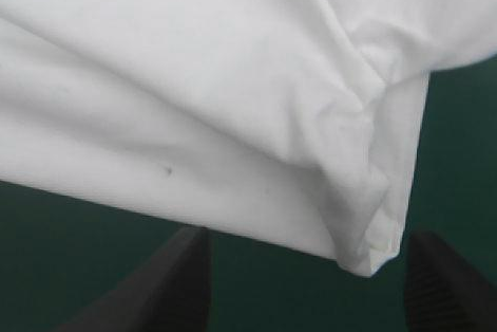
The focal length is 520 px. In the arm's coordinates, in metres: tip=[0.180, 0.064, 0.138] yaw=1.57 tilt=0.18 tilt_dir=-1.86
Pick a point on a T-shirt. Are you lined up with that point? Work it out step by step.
T-shirt: at (230, 59)
Spot straight below the gripper: (334, 175)
Gap right in the picture ≈ -0.035 m
Gap up in the picture ≈ 0.037 m
Picture right, in the arm's axes = (cos(yaw), sin(yaw)) = (cos(1.57), sin(1.57)) = (0.001, 1.000)
Picture up, in the arm's axes = (-sin(yaw), cos(yaw)) = (-1.000, 0.001)
Move = gap right × picture right + gap up × picture up = -0.035 × (0.001, 1.000) + 0.037 × (-1.000, 0.001) = (-0.037, -0.035) m
New position = tip + move = (0.180, 0.064) + (-0.037, -0.035) = (0.143, 0.029) m
Length of the move = √((-0.037)² + (-0.035)²) = 0.051 m
Lined up (within 0.02 m)? 0.051 ≥ 0.02, so no
